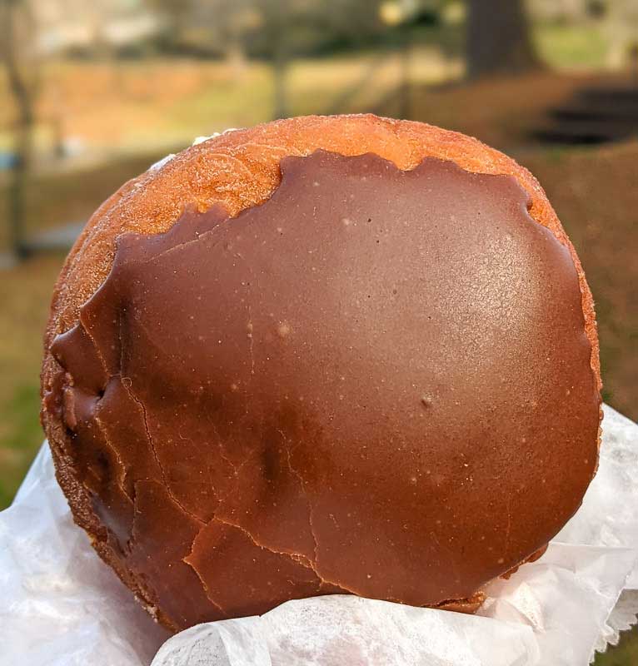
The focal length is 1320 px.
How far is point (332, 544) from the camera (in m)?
0.217
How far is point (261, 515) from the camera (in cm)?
21.7
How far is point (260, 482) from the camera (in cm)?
21.7
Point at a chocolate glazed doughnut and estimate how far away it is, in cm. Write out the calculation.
Location: (321, 370)
Opposite edges: (46, 424), (591, 320)
Span in pixels = √((591 - 46)² + (424 - 320)²) = 555 px
Real span ≈ 9.2 cm
Distance from the camera = focal length × real span / span in pixels = 1320 × 9.2 / 555 = 21.9 cm
